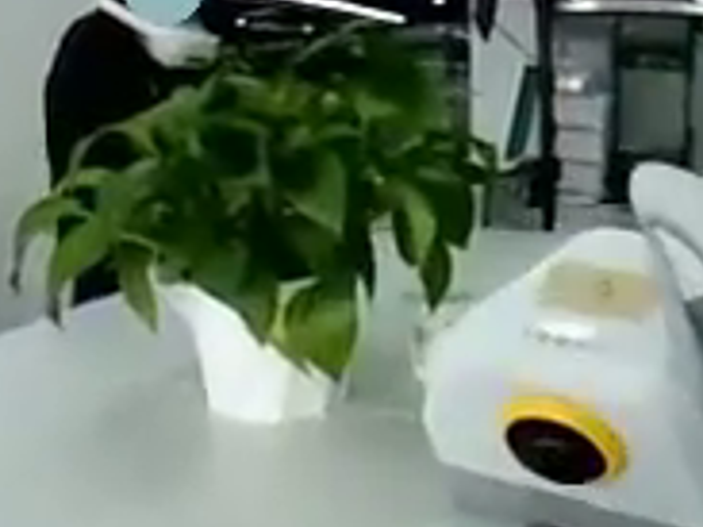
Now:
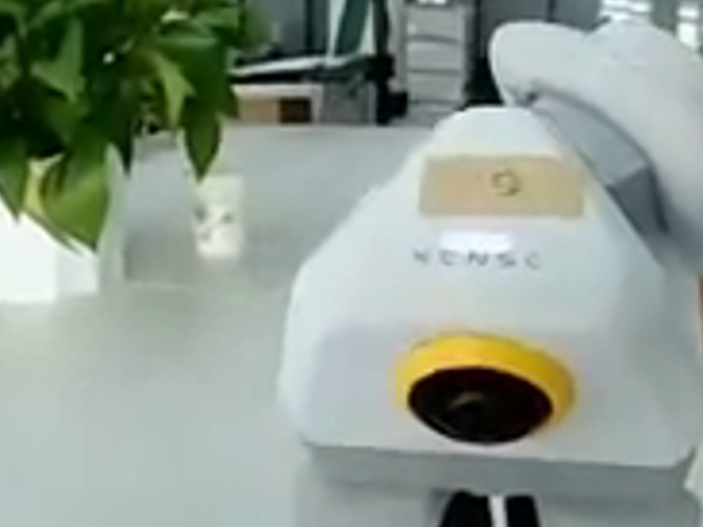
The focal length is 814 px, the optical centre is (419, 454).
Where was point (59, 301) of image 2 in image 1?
[285, 424]
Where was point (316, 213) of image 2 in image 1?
hidden
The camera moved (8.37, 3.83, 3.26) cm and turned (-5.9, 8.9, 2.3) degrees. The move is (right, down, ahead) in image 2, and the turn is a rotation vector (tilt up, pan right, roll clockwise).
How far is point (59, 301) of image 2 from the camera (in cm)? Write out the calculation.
Match in image 1: (285, 424)
Lens distortion: too large to triangulate
Estimated depth ≈ 63.9 cm
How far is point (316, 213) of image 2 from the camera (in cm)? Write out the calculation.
Match in image 1: hidden, so can't triangulate
Estimated depth ≈ 92.2 cm
